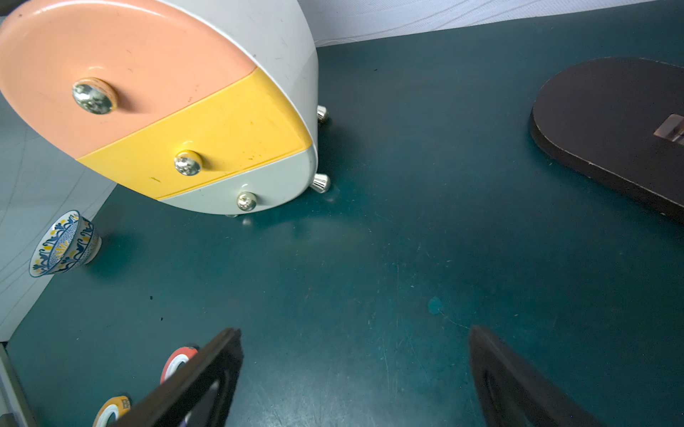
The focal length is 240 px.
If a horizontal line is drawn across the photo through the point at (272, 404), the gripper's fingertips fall above it.
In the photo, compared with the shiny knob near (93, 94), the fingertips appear lower.
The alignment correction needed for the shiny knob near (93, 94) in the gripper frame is 17.4cm left and 8.1cm up.
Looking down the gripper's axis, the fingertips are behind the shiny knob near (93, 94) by 11.2cm.
